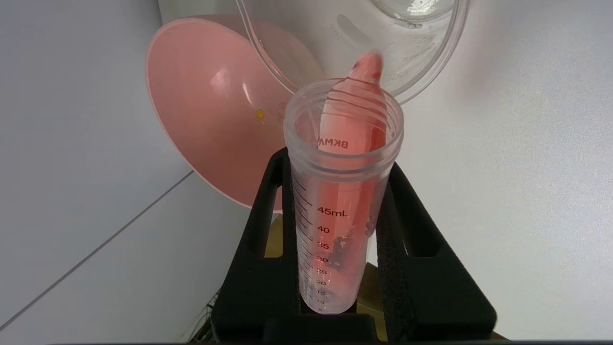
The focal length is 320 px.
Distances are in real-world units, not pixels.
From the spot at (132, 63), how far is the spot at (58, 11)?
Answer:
7.1 centimeters
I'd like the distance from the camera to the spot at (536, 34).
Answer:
16.8 centimeters
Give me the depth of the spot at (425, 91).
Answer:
21.8 centimeters
